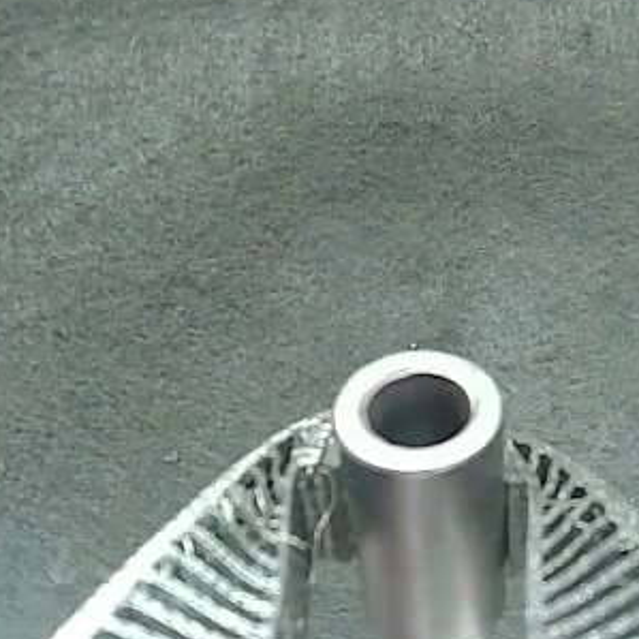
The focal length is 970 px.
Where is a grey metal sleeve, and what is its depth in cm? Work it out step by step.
Position in the image: (419, 535)
Edges: (349, 507), (505, 501)
Apparent size = sqrt((505 - 349)**2 + (507 - 501)**2) = 156 px
True size ~ 1.9 cm
Distance = focal length * true size / apparent size = 970 * 1.9 / 156 = 11.8 cm
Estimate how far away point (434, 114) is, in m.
0.264
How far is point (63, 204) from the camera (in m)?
0.273
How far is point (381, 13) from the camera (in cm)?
27.1
